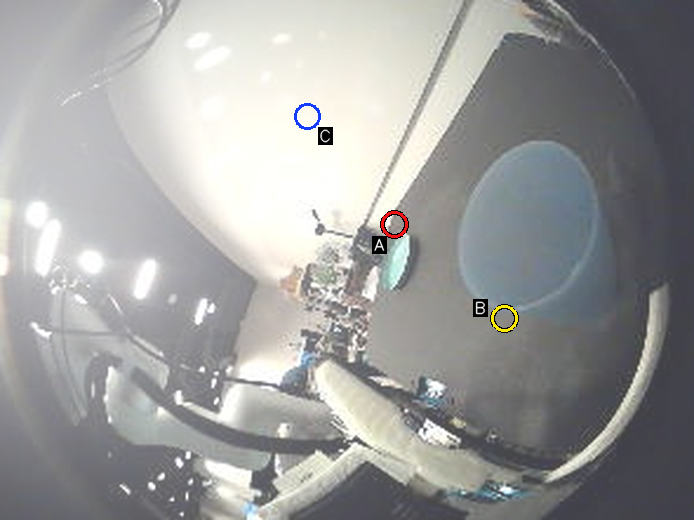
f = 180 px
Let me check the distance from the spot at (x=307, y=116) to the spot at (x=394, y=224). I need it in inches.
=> 31.0
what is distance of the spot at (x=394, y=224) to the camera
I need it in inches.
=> 43.4
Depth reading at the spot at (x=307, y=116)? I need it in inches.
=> 28.3
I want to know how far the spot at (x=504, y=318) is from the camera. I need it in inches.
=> 7.9
